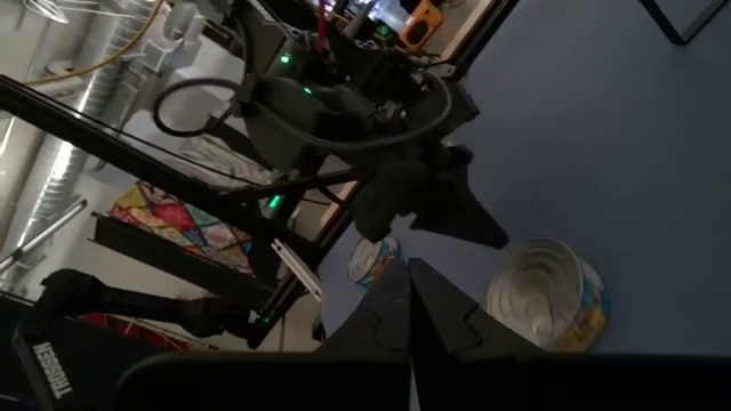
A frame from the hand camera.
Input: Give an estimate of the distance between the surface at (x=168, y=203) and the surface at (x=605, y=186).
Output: 387.4 centimetres.
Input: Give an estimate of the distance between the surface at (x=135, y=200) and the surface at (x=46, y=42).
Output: 156.1 centimetres.
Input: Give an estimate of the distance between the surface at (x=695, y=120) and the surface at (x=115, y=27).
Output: 434.5 centimetres.
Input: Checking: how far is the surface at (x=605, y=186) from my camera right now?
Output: 30.1 centimetres.
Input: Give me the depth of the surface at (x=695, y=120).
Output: 26.8 centimetres.
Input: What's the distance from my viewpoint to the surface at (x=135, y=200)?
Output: 336.1 centimetres.
